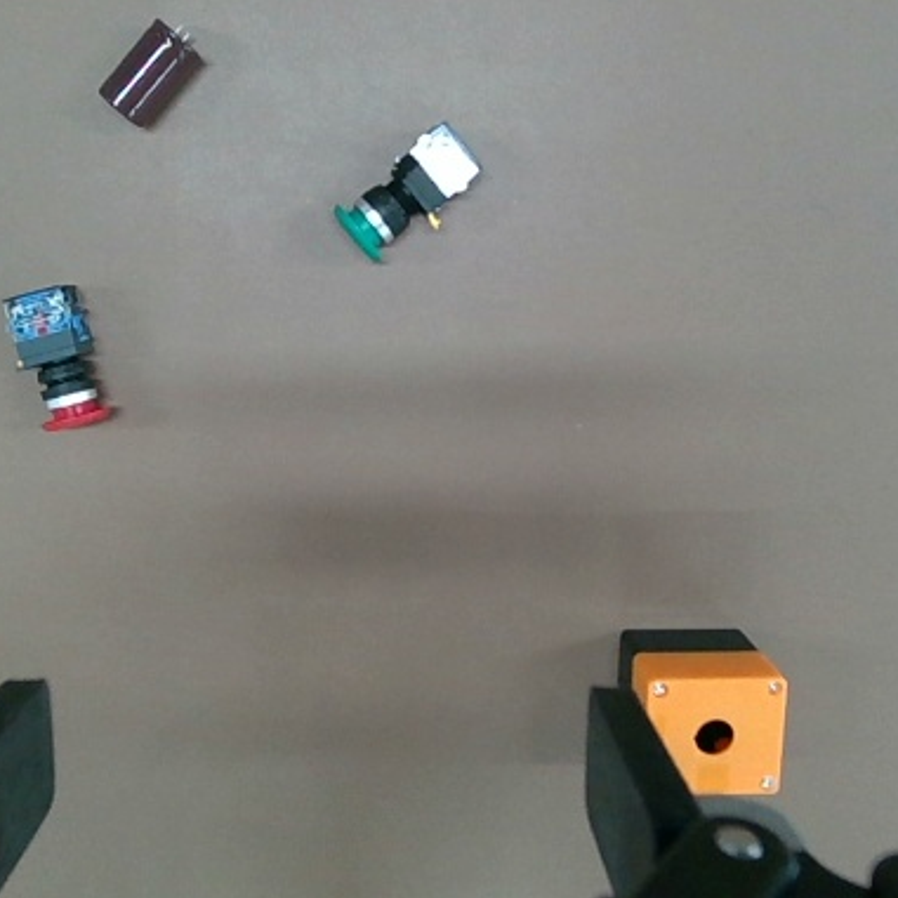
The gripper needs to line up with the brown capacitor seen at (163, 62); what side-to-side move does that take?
104 mm to the left, approximately.
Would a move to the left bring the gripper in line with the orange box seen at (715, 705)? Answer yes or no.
no
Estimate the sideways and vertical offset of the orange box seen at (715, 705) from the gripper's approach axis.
It's 196 mm to the right and 164 mm down in the gripper's frame.
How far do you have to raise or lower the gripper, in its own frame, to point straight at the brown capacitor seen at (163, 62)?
Move the gripper 186 mm up.
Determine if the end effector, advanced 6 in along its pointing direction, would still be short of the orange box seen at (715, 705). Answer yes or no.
yes
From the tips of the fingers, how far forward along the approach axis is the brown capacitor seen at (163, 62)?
341 mm along the approach axis.
